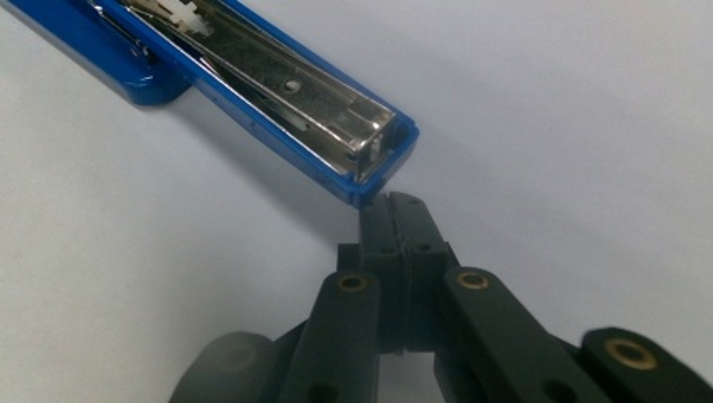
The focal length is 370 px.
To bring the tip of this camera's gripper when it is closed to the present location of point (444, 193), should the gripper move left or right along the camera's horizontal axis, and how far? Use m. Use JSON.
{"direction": "right", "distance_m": 0.020}

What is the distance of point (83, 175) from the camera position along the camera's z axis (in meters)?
0.116

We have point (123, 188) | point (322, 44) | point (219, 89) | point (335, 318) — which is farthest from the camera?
point (322, 44)

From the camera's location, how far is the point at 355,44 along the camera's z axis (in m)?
0.138

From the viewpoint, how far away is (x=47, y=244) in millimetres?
108

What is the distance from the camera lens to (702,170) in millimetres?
125

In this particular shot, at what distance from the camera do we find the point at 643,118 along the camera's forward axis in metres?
0.132

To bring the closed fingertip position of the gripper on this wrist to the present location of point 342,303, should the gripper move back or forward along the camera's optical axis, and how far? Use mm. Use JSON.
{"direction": "back", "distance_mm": 48}

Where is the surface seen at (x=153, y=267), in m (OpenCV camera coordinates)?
(-0.059, 0.019, 0.107)

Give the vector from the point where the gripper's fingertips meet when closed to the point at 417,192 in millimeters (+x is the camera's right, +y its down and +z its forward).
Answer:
(11, -12, 6)

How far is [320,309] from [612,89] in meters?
0.139

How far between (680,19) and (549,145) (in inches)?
3.48

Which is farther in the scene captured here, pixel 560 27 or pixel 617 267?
pixel 560 27

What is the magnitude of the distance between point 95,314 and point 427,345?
0.092 m

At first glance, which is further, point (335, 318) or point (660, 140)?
point (660, 140)

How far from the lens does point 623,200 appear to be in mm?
120

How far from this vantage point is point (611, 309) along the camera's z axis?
0.353 feet

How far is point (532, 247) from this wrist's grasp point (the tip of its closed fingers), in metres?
0.046

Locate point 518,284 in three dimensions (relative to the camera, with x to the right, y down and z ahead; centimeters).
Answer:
(4.9, 2.5, 10.9)

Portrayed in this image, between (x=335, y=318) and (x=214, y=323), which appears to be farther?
(x=214, y=323)

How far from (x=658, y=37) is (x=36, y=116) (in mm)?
234

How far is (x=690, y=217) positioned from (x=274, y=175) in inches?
5.38

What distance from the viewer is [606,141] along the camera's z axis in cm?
12.8

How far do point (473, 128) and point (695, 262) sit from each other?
80 millimetres

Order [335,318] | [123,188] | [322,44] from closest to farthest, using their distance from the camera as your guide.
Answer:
1. [335,318]
2. [123,188]
3. [322,44]

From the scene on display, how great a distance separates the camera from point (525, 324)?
5.9cm

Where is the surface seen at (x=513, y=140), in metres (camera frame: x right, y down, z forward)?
(0.055, -0.022, 0.126)
